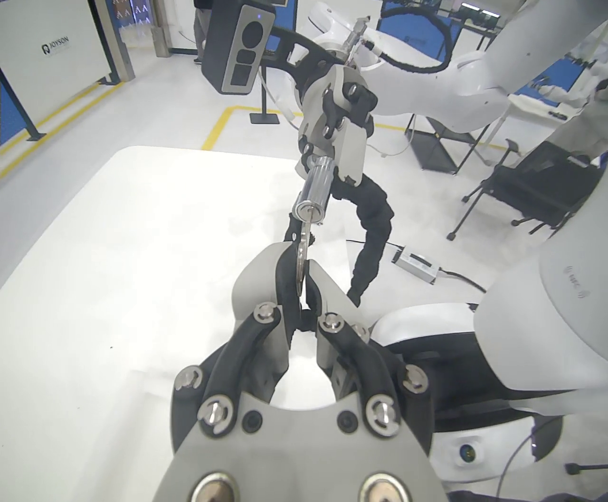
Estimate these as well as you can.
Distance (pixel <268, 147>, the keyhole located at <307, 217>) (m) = 2.2
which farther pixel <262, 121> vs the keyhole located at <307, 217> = pixel <262, 121>
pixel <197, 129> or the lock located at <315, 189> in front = lock located at <315, 189>
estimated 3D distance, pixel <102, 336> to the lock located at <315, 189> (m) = 0.4
